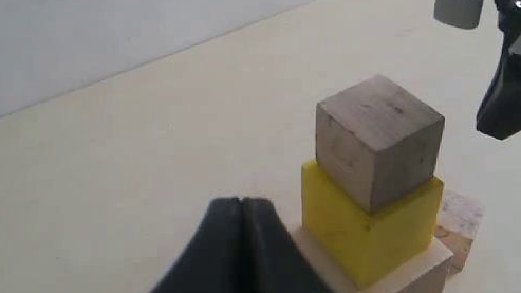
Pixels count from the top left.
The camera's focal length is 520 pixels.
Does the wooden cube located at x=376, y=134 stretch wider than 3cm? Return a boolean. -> true
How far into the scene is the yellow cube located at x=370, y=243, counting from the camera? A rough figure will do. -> ~30cm
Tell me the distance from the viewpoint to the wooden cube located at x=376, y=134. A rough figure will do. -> ~28cm
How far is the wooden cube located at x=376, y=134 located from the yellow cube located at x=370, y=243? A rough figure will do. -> ~7cm
